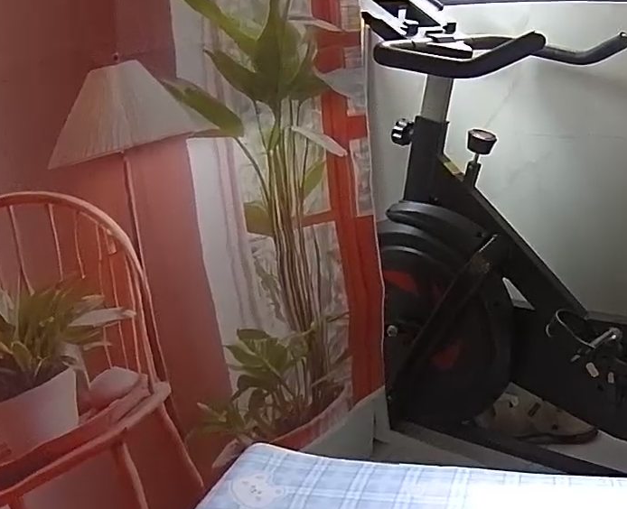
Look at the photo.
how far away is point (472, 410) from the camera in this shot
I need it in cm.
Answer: about 139.2 cm
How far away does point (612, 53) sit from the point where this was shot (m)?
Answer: about 1.160 m
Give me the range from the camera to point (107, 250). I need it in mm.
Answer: about 909 mm
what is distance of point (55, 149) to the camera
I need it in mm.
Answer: about 829 mm
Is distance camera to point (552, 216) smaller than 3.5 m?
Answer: yep
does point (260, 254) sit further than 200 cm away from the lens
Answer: nope
